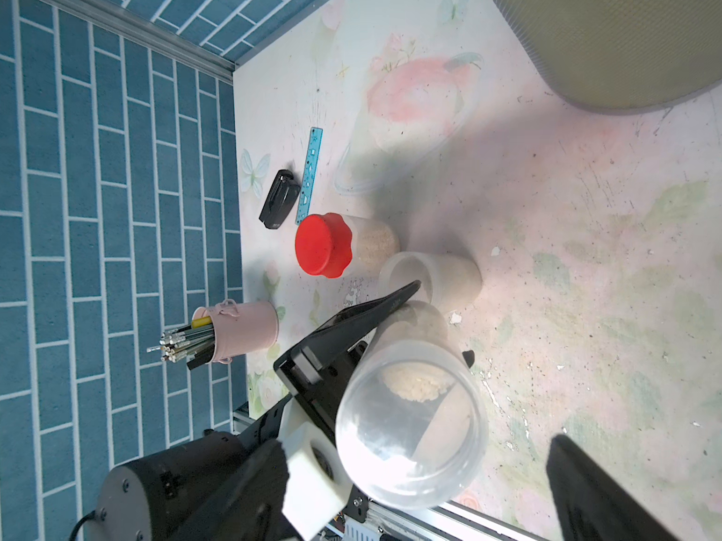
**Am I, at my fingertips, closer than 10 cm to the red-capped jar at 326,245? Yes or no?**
No

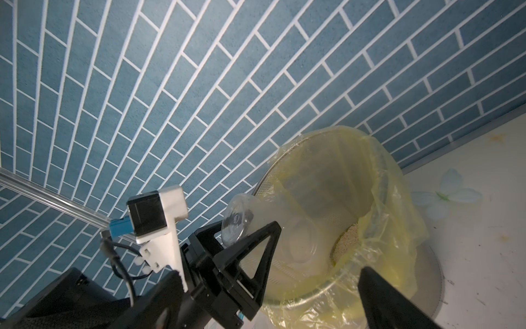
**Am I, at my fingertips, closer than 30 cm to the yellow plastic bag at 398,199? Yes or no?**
Yes

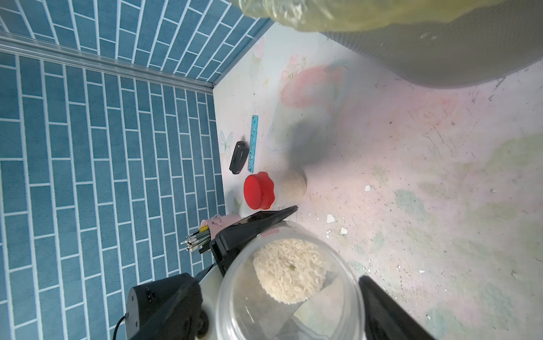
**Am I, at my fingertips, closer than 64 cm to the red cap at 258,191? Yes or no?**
Yes

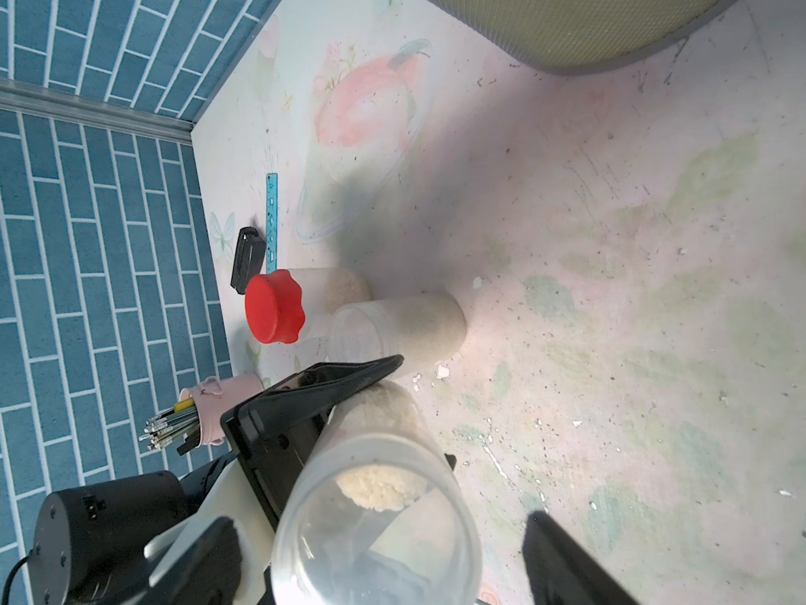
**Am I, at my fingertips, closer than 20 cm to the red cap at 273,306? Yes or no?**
No

